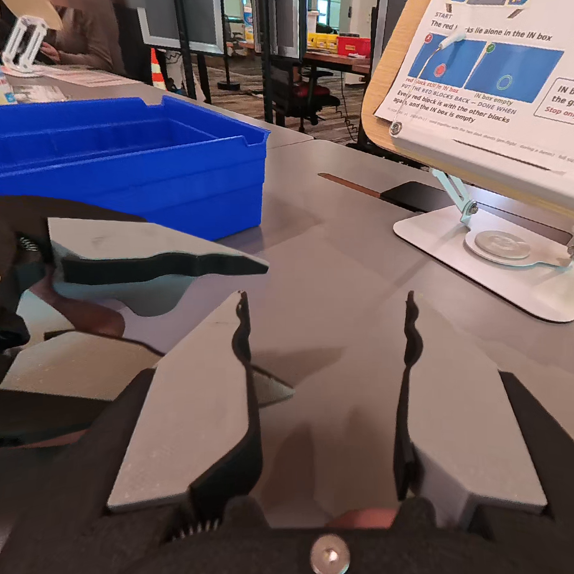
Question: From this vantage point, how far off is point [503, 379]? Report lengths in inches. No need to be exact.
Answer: about 3 inches

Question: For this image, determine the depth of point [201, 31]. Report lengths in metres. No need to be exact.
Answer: about 1.20 metres

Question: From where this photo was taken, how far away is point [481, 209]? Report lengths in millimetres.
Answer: about 486 millimetres

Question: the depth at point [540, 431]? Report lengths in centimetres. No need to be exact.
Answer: about 6 centimetres

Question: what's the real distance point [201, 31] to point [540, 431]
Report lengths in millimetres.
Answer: about 1422 millimetres

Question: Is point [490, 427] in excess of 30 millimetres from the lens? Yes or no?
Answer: yes

